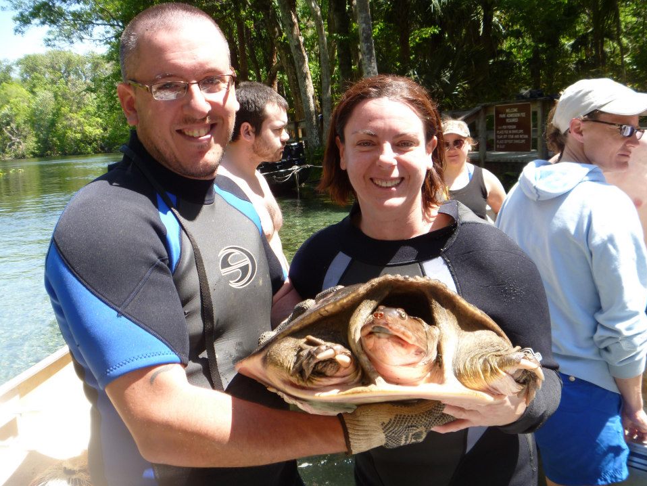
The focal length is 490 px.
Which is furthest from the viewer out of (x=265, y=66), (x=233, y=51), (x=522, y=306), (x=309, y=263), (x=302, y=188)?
(x=265, y=66)

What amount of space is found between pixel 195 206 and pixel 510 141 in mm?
12514

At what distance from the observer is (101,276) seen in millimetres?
1340

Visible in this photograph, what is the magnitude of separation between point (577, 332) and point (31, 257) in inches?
573

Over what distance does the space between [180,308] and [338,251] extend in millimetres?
740

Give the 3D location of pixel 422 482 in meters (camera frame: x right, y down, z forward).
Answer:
(0.37, 0.90, 1.83)

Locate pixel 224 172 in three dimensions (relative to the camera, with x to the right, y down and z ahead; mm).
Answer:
(-849, -598, 4192)

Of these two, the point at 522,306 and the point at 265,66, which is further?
the point at 265,66

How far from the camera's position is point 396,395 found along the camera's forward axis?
1280 millimetres

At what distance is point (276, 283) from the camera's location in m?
2.14

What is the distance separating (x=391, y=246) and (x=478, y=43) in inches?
975

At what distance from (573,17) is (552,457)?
25355 mm

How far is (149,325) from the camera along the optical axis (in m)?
1.35

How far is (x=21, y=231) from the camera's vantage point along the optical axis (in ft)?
55.9

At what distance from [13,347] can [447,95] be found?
15801 mm

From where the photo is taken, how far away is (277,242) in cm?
417

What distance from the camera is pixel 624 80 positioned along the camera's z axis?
71.2ft

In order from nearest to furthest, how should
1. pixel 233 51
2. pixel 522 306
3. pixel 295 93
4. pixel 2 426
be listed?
pixel 522 306 → pixel 2 426 → pixel 295 93 → pixel 233 51

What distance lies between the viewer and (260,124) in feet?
15.5

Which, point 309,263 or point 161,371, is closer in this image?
point 161,371

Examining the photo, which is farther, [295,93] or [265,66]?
[265,66]

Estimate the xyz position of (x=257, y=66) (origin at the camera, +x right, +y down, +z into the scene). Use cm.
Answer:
(-423, -1125, 3133)

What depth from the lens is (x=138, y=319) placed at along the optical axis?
4.41 feet
